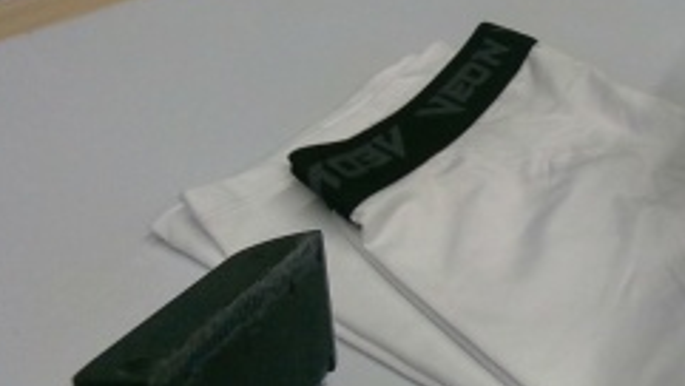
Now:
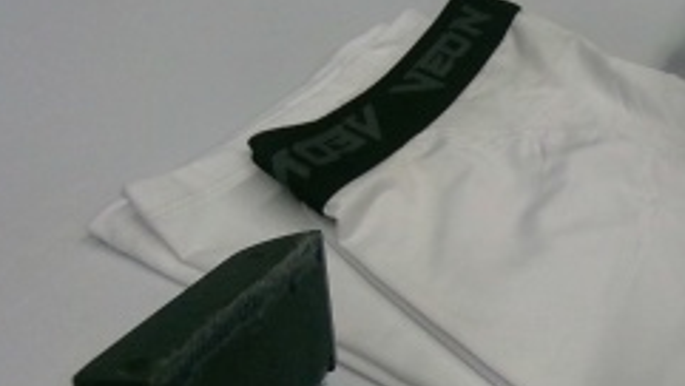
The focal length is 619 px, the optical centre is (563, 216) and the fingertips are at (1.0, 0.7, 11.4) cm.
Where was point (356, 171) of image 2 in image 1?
[381, 184]
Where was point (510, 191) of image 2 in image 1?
[518, 204]
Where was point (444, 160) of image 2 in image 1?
[461, 176]
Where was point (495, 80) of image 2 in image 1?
[511, 106]
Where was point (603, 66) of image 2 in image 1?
[612, 94]
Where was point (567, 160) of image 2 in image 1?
[572, 178]
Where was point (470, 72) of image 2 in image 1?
[488, 98]
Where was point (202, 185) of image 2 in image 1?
[248, 193]
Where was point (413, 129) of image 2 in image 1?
[434, 148]
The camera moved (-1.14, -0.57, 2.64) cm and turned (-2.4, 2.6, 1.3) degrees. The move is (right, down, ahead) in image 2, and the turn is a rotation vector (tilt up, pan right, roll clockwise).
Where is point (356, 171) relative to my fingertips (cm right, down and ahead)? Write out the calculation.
In image 1: (381, 184)
Lens distortion: small
Without the rotation = (381, 184) rotated by (2.4, -2.6, -1.3) degrees = (348, 162)
Shift in y = 162 - 171 = -9 px, too small to triangulate
Estimated depth: about 24.6 cm
Right of the camera = (x - centre x) * depth / focal length = (356 - 563) * 24.6 / 619 = -8.2 cm
Down from the camera = (y - centre y) * depth / focal length = (171 - 216) * 24.6 / 619 = -1.8 cm
Offset = (right, down, depth) - fingertips = (-8.2, -1.8, 24.6) - (1.0, 0.7, 11.4) = (-9.2, -2.5, 13.2) cm
Is that point where the fingertips would close? no
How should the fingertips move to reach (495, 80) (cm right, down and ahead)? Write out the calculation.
In image 1: (511, 106)
Lens distortion: small
Without the rotation = (511, 106) rotated by (2.4, -2.6, -1.3) degrees = (479, 80)
Shift in x = 479 - 495 = -16 px
Pixels from centre = 479 - 563 = -84 px
Depth = (focal length * move right - pixels from centre * move ahead) / shift = (619 * (-1.14) - (-84) * 2.64) / (-16) = (-705.66 - (-221.76)) / (-16) = -483.9 / (-16) = 30.2 cm
Right of the camera = (x - centre x) * depth / focal length = (495 - 563) * 30.2 / 619 = -3.3 cm
Down from the camera = (y - centre y) * depth / focal length = (80 - 216) * 30.2 / 619 = -6.6 cm
Offset = (right, down, depth) - fingertips = (-3.3, -6.6, 30.2) - (1.0, 0.7, 11.4) = (-4.3, -7.3, 18.8) cm
Is that point where the fingertips would close? no
